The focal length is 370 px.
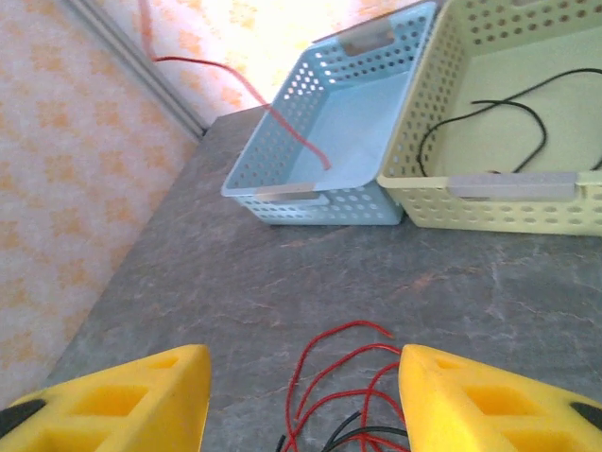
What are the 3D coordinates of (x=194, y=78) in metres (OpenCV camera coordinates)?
(-0.216, -0.298, 0.744)

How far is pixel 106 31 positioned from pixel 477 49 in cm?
64.3

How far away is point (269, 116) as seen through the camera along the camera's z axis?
1.656ft

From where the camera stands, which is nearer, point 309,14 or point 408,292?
point 408,292

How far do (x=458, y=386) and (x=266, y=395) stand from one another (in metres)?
0.32

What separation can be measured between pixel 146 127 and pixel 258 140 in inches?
15.88

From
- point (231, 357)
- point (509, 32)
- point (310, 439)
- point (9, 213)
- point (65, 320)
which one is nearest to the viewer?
point (310, 439)

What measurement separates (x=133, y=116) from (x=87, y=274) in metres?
0.33

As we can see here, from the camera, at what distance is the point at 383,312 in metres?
0.34

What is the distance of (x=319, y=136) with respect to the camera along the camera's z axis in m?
0.55

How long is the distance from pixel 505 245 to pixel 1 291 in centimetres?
71.4

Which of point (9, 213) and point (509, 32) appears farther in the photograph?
point (9, 213)

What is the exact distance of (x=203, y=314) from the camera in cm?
46.3

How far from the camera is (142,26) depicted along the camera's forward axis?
67.8 cm

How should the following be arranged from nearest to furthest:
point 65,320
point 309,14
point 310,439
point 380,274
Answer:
point 310,439 < point 380,274 < point 309,14 < point 65,320

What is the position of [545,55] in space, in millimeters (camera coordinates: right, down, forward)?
(273, -190, 403)

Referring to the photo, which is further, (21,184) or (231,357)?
(21,184)

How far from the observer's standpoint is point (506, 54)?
0.44 metres

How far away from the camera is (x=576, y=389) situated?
0.23 metres

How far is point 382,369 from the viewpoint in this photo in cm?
29.9

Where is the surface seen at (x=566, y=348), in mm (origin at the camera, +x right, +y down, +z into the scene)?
(181, 83, 248)

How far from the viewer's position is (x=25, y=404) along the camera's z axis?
0.06 meters

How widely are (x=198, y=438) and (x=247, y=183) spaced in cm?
40.3
